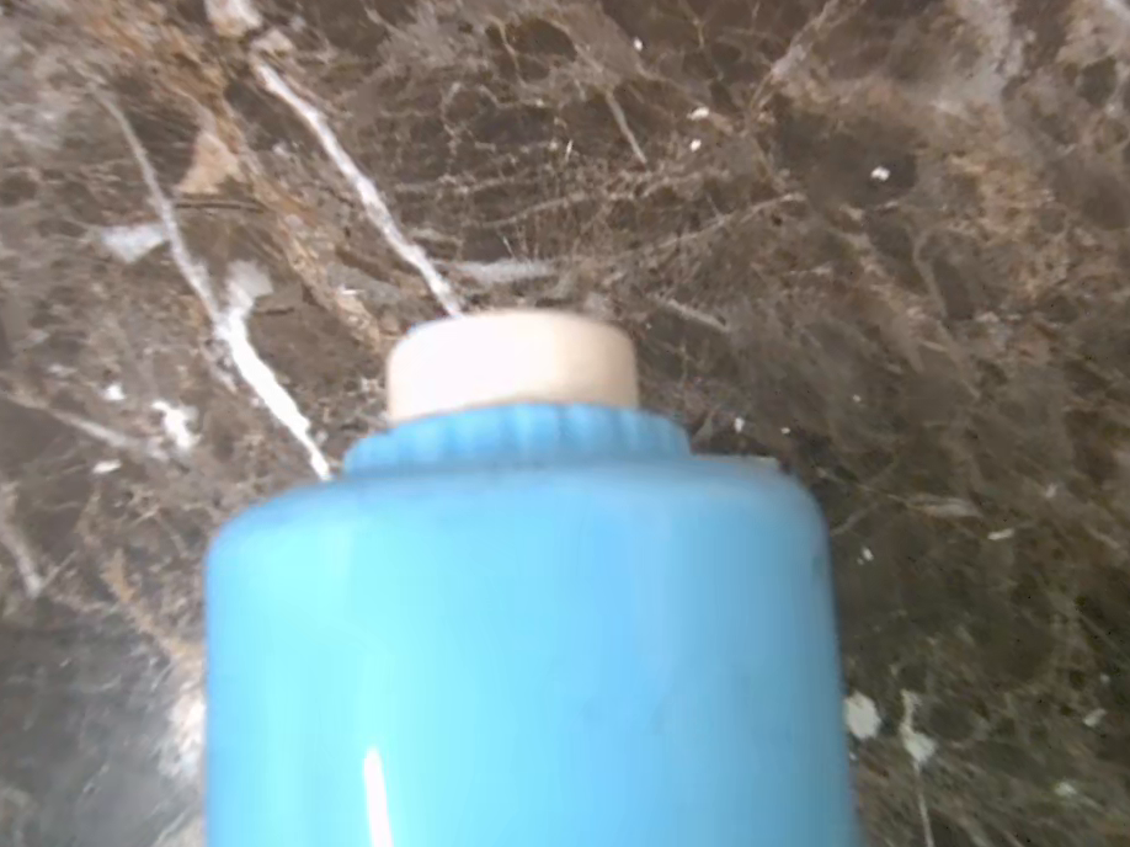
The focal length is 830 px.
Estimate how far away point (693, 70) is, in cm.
18.0
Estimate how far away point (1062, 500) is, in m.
0.17
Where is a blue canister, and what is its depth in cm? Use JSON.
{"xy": [435, 658], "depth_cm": 6.3}
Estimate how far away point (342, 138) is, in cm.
18.6
